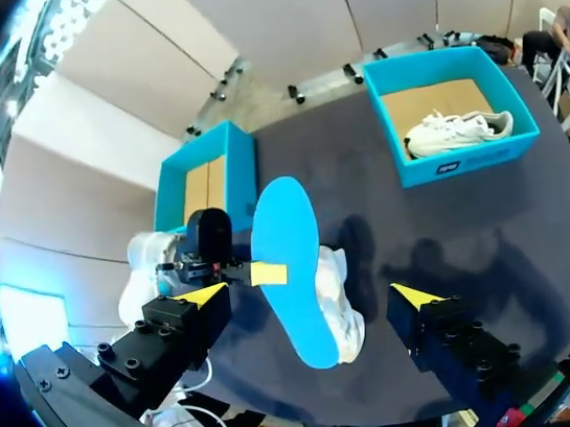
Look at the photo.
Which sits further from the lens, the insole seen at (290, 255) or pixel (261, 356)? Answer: pixel (261, 356)
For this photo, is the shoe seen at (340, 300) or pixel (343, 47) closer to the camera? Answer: shoe seen at (340, 300)
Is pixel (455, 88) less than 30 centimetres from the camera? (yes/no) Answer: No
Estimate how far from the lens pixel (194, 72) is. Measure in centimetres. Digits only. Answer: 185.9
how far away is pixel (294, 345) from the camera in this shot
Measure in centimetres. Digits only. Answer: 25.7
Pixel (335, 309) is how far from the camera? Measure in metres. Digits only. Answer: 0.380
